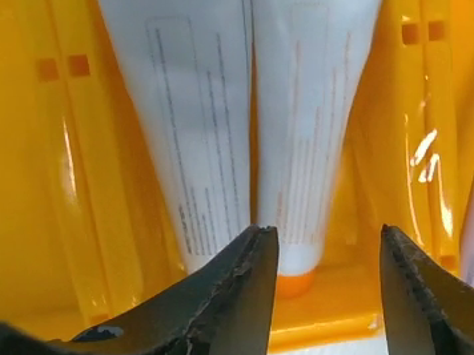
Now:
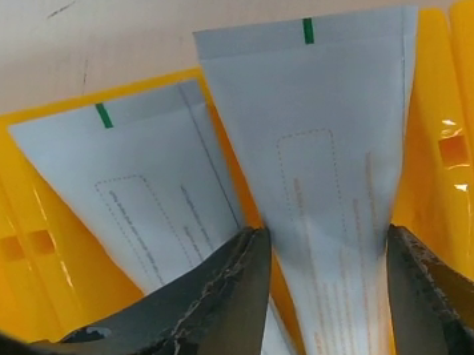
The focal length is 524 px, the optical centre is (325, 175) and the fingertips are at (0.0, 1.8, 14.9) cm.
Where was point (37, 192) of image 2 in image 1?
[85, 20]
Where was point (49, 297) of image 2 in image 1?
[76, 116]
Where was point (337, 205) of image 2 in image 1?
[322, 68]
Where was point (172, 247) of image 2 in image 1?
[190, 88]
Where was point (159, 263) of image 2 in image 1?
[176, 98]
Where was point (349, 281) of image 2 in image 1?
[319, 139]
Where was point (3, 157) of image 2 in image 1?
out of view
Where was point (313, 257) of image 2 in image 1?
[297, 110]
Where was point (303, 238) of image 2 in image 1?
[293, 92]
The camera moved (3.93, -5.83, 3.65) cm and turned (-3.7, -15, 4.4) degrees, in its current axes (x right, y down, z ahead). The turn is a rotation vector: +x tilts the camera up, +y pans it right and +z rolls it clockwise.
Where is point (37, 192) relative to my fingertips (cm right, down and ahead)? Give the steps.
Match in image 1: (85, 20)
Lens distortion: small
Corrected for the turn = (85, 20) rotated by (3.7, 15, -4.4) degrees = (222, 9)
Parallax in x = 222 - 37 = 185 px
Pixels from centre = 222 - 325 = -103 px
Depth = (focal length * move right - pixels from centre * move ahead) / parallax = (524 * 3.93 - (-103) * 3.65) / 185 = (2059.32 - (-375.95)) / 185 = 2435.27 / 185 = 13.2 cm
Right of the camera = (x - centre x) * depth / focal length = (37 - 325) * 13.2 / 524 = -7.3 cm
Down from the camera = (y - centre y) * depth / focal length = (192 - 175) * 13.2 / 524 = 0.4 cm
From the fingertips = (right, down, depth) - fingertips = (-7.3, 0.4, 13.2) - (0.0, 1.8, 14.9) = (-7.3, -1.4, -1.7) cm
Is that point where the fingertips would close? no
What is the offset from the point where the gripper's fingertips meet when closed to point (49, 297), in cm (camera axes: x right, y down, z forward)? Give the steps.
Match in image 1: (76, 116)
Lens distortion: small
Corrected for the turn = (76, 116) rotated by (3.7, 15, -4.4) degrees = (223, 101)
Parallax in y = 101 - 297 = -196 px
Pixels from centre = 101 - 175 = -74 px
Depth = (focal length * move down - pixels from centre * move ahead) / parallax = (524 * (-5.83) - (-74) * 3.65) / (-196) = (-3054.92 - (-270.1)) / (-196) = -2784.82 / (-196) = 14.2 cm
Right of the camera = (x - centre x) * depth / focal length = (49 - 325) * 14.2 / 524 = -7.5 cm
Down from the camera = (y - centre y) * depth / focal length = (297 - 175) * 14.2 / 524 = 3.3 cm
From the fingertips = (right, down, depth) - fingertips = (-7.5, 3.3, 14.2) - (0.0, 1.8, 14.9) = (-7.5, 1.5, -0.7) cm
Is that point where the fingertips would close? no
